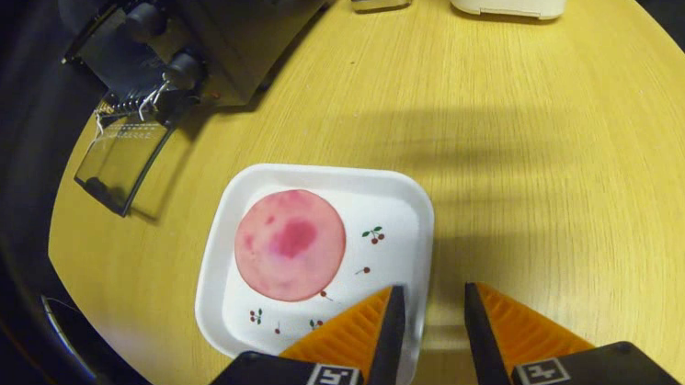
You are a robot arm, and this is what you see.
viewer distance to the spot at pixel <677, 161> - 4.6 inches.
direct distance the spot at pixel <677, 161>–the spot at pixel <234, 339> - 14.4 inches.
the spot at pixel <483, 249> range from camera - 6.1 inches.
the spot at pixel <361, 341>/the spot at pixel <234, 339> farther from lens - The spot at pixel <234, 339>.
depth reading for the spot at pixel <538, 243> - 5.7 inches.
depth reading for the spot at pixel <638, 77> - 5.9 inches.
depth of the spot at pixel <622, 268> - 4.5 inches.
